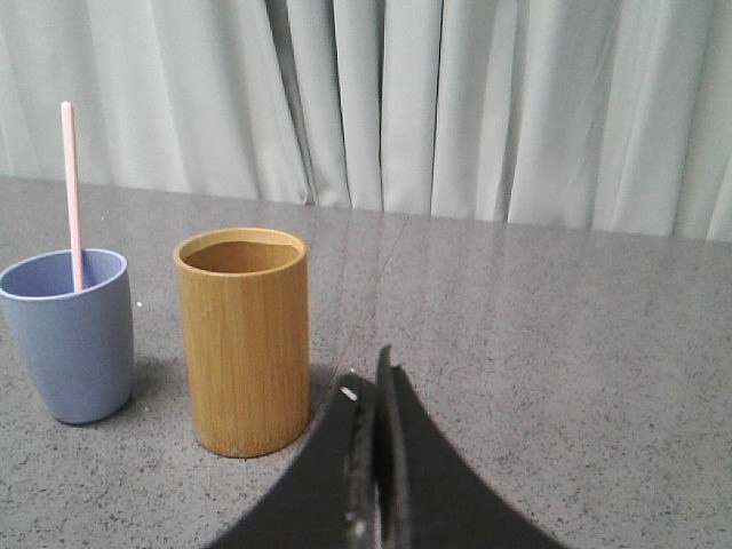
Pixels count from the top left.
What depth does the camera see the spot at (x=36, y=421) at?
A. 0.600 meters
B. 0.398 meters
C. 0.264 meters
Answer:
B
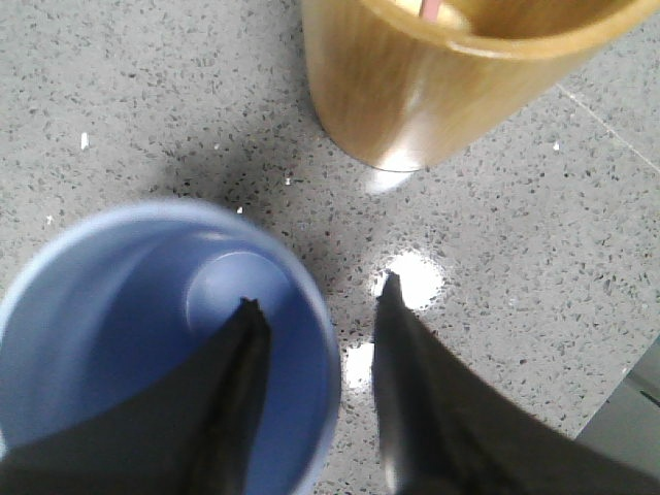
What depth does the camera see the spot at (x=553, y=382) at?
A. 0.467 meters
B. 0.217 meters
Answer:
B
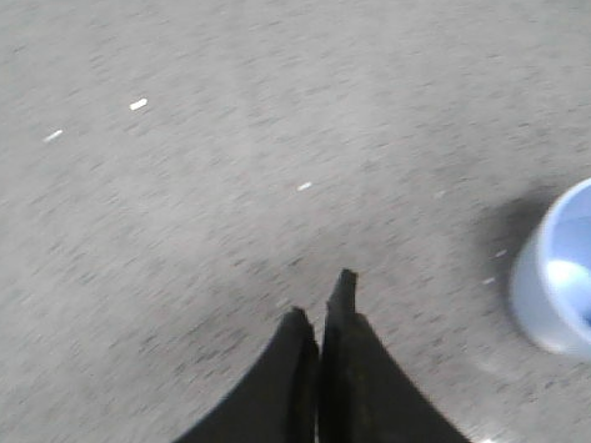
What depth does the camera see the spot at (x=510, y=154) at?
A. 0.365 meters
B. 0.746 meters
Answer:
A
